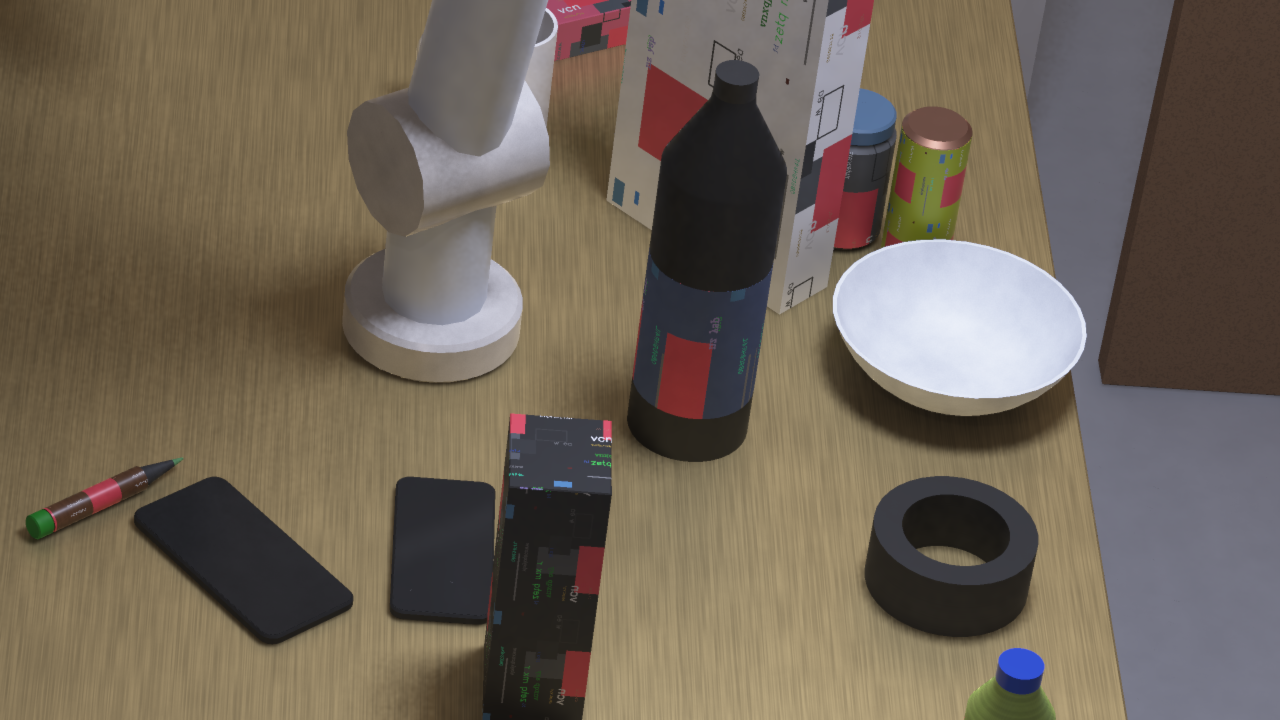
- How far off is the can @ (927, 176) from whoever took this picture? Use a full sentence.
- From the lens, the can @ (927, 176) is about 3.45 meters away.
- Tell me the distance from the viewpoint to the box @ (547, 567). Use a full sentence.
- The camera sees the box @ (547, 567) at a depth of 3.00 meters.
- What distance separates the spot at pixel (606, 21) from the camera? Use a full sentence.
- Relative to the camera, the spot at pixel (606, 21) sits at a depth of 3.70 meters.
